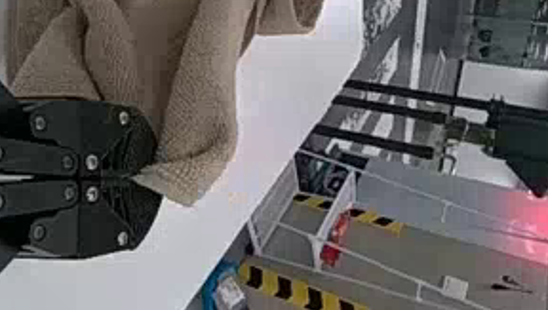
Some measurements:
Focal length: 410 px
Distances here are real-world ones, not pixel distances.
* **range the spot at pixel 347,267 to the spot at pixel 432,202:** 668 mm
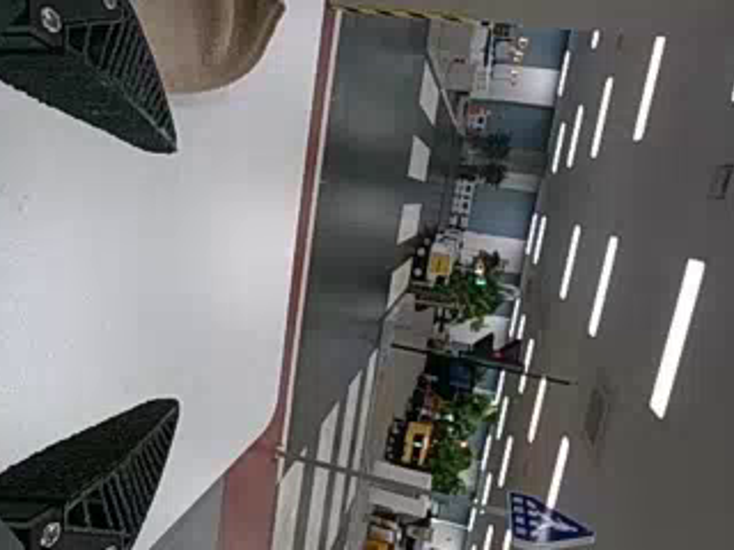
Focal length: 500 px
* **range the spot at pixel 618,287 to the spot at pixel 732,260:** 2537 mm
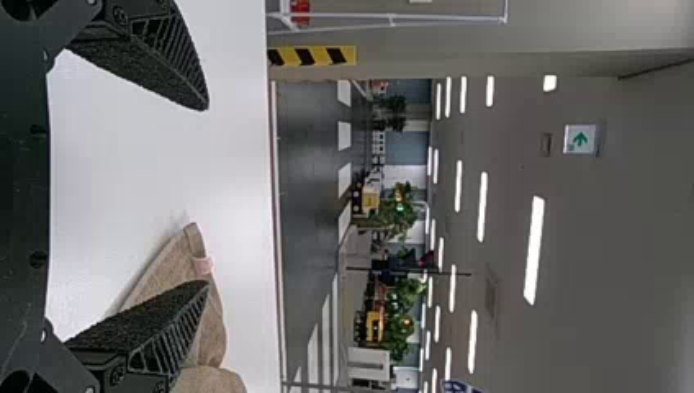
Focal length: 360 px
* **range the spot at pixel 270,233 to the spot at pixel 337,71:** 2039 mm
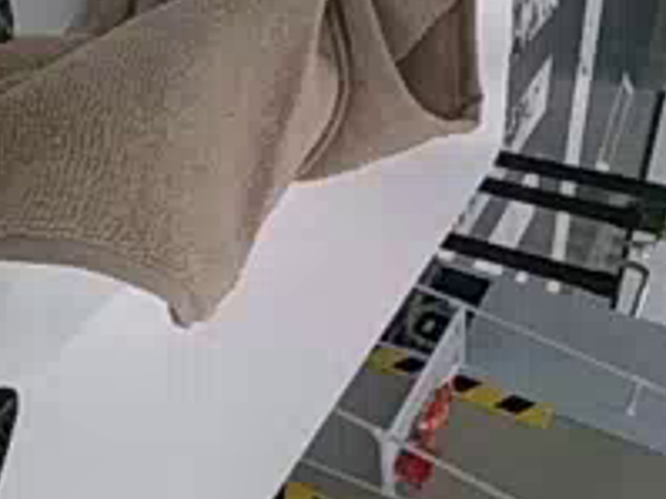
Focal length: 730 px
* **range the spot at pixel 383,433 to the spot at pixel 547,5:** 2911 mm
